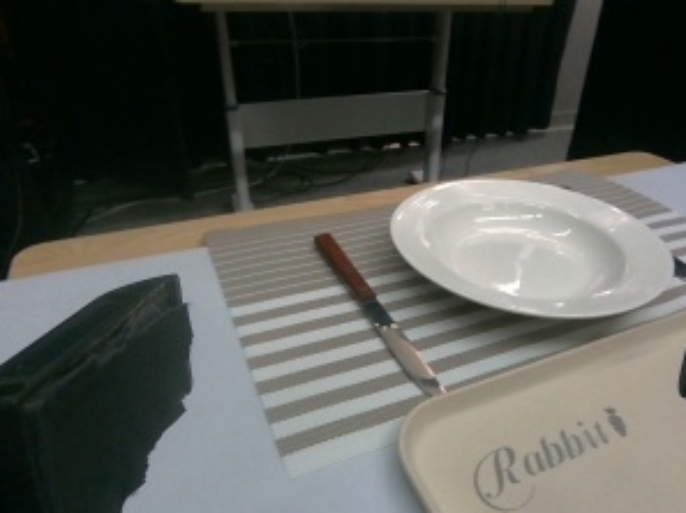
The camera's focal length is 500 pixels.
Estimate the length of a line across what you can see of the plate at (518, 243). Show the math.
Physical span ≈ 20.6 cm
Edge pixels: (390, 225), (670, 272)
Span in pixels = √((670 - 390)² + (272 - 225)²) = 284 px
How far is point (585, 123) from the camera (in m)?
1.558
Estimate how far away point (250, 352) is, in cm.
31.8
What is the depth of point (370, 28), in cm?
193.2
